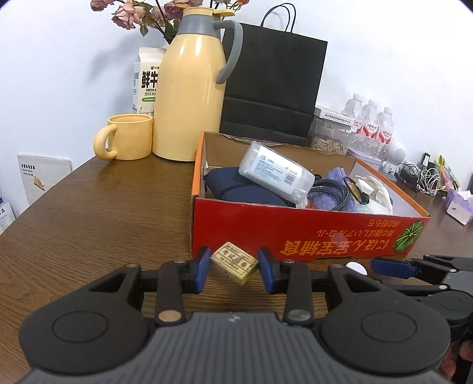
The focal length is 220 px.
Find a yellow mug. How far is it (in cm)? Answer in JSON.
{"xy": [127, 137], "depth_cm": 36.8}
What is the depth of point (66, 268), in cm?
15.9
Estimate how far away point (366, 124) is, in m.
0.565
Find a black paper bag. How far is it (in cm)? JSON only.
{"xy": [272, 86], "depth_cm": 48.0}
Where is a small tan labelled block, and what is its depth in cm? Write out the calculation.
Pixel: (233, 262)
Edge pixels: (225, 275), (242, 249)
Size in pixels = √((242 − 225)² + (275 − 249)²) = 31 px
Actual size ≈ 2.1 cm
Distance = focal length × actual size ÷ size in pixels = 220 × 2.1 ÷ 31 = 14.9 cm
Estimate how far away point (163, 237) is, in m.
0.230
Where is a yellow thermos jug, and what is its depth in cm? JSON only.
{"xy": [189, 97], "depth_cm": 36.2}
